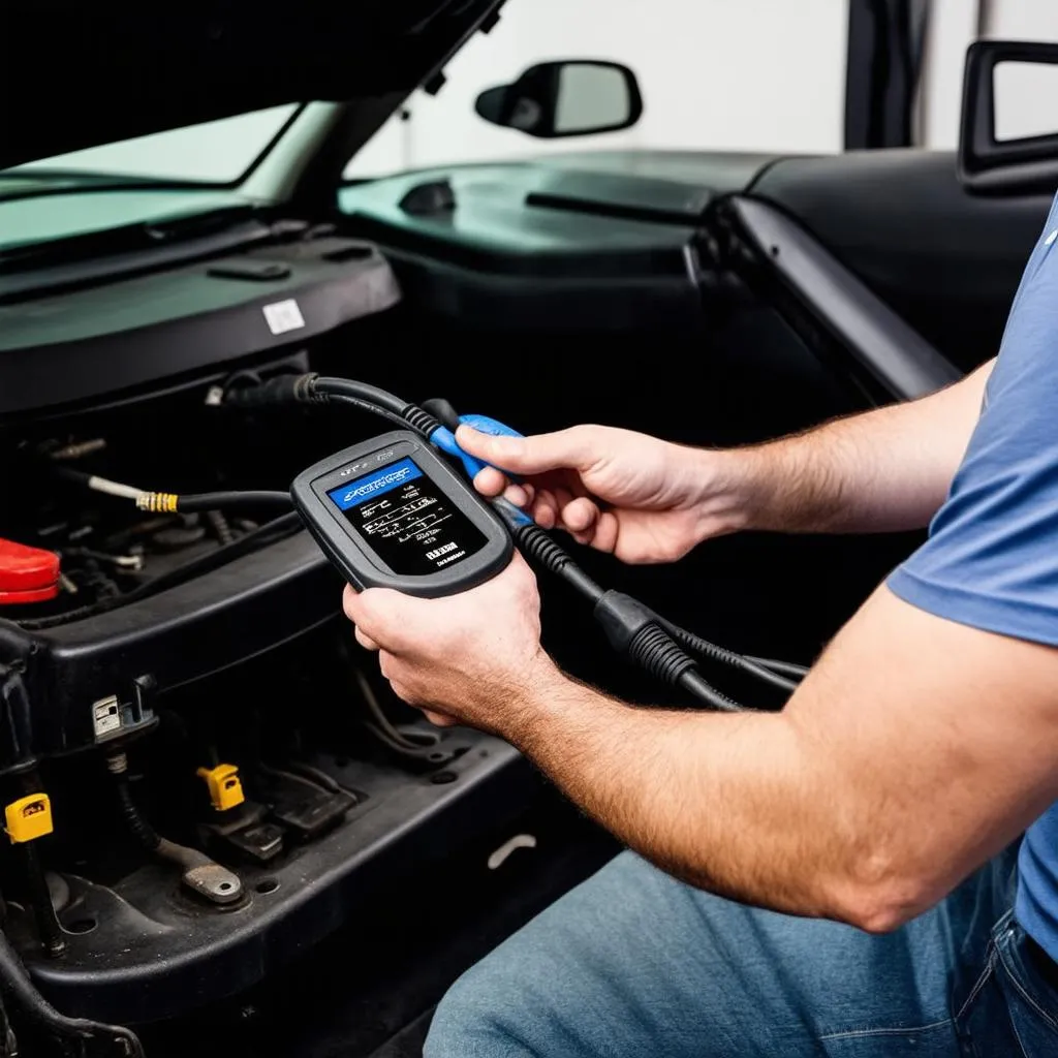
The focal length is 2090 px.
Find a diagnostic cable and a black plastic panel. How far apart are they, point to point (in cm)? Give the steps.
Diagnostic cable: pixel (473, 530), depth ≈ 147.4 cm
Black plastic panel: pixel (290, 896), depth ≈ 165.8 cm
Difference across the image ≈ 32.8 cm
Depth difference = 165.8 - 147.4 = 18.4 cm
Total distance = √(difference across the image² + depth difference²) = √(32.8² + 18.4²) = 37.6 cm
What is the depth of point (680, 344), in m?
2.007
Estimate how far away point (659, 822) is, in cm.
133.2
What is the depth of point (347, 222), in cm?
218.7
